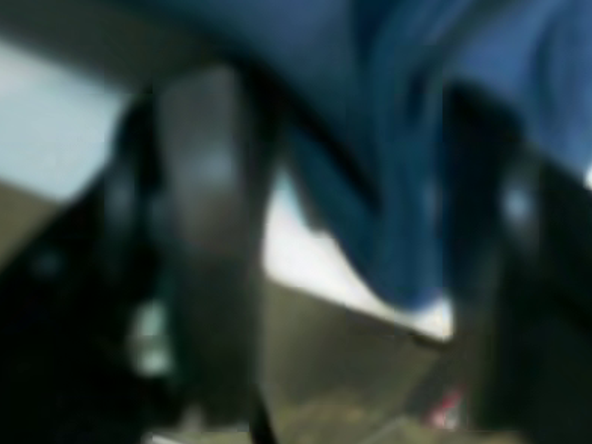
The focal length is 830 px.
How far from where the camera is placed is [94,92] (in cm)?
12.3

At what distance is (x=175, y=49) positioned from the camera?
0.116 m

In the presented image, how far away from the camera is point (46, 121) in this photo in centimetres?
12.4

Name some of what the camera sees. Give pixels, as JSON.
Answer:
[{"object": "t-shirt", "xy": [422, 157]}]

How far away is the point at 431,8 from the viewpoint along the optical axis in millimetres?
105

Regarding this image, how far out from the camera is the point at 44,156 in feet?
0.415

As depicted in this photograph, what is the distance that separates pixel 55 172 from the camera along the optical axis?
0.421 ft
